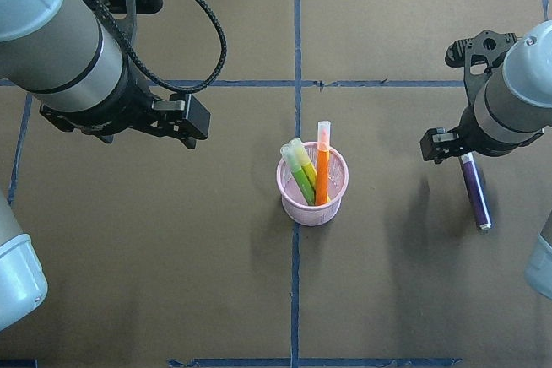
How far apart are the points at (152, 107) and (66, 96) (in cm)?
10.7
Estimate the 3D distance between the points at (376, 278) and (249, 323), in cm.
17.8
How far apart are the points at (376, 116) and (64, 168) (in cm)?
45.9
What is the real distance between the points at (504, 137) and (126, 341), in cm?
53.2
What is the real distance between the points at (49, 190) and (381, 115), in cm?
49.0
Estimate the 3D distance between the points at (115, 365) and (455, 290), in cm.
45.3
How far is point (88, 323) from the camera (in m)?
0.767
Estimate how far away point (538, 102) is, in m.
0.524
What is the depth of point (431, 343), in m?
0.766
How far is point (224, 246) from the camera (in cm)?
80.9
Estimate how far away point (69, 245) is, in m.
0.809
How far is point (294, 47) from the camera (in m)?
0.922
